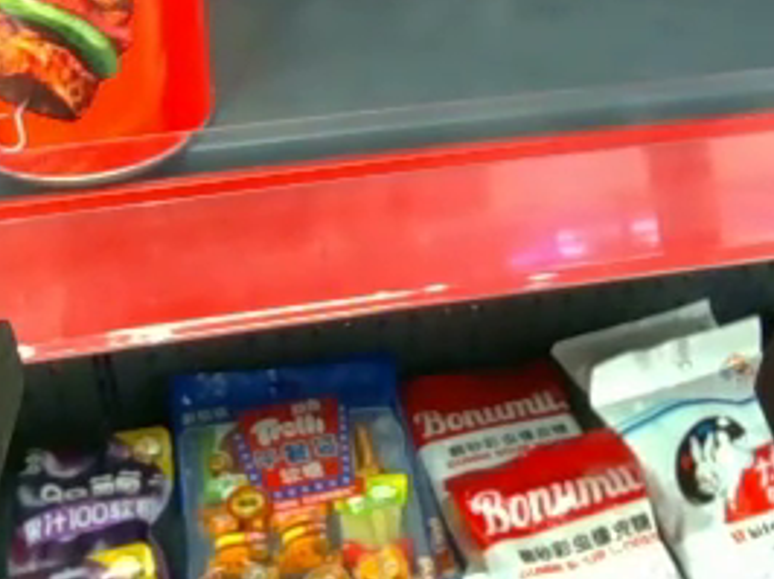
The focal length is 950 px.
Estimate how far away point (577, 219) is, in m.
0.24
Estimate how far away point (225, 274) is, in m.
0.23
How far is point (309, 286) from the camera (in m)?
0.24
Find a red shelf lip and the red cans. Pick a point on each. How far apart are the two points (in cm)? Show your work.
Red shelf lip: pixel (560, 184), depth ≈ 23.7 cm
Red cans: pixel (50, 10), depth ≈ 19.4 cm
Gap across the image ≈ 11.9 cm
Depth gap = 23.7 − 19.4 = 4.3 cm
Straight-line distance = √(gap across the image² + depth gap²) = √(11.9² + 4.3²) = 12.7 cm
